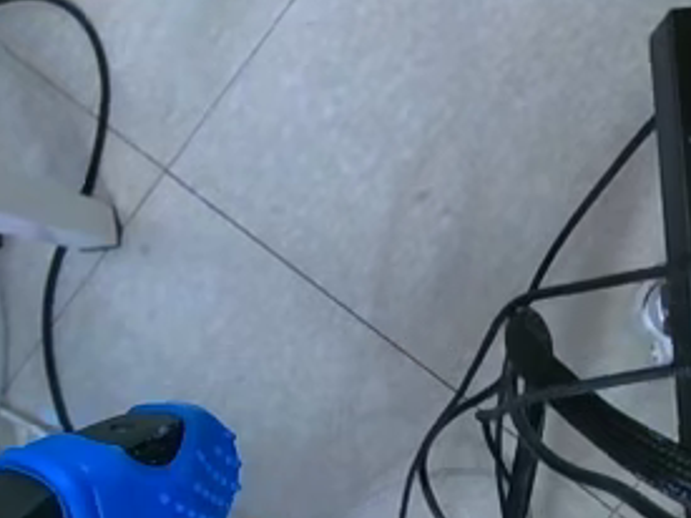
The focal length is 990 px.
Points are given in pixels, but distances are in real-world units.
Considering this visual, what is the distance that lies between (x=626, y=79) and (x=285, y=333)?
11.96 inches

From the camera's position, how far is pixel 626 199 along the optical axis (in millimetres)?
698

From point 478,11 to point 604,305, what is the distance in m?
0.23

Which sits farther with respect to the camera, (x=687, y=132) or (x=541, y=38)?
(x=541, y=38)

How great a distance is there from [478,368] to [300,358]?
0.13 meters

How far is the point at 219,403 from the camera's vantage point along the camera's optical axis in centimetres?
73.3

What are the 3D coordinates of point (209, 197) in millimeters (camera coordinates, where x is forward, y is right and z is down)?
(737, -94, -42)

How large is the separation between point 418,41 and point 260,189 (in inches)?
6.01

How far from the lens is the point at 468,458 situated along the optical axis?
71.0 cm

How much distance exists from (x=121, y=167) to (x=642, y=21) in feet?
1.25

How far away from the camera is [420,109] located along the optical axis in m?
0.72

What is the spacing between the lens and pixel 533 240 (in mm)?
709

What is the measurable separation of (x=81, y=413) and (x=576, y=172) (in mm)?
399

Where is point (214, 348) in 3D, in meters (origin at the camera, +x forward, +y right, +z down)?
(0.735, -0.093, 0.066)

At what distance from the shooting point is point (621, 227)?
0.70 meters

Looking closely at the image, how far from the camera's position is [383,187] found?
723 mm

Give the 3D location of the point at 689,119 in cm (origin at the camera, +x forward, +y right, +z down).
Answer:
(28.3, 9.9, -4.1)

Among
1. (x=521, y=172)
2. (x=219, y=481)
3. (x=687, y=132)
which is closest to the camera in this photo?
(x=219, y=481)

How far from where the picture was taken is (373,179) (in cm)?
72.3

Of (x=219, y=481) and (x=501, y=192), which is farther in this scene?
(x=501, y=192)

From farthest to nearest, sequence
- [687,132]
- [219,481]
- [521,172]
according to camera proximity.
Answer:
1. [521,172]
2. [687,132]
3. [219,481]

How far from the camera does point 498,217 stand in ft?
2.34
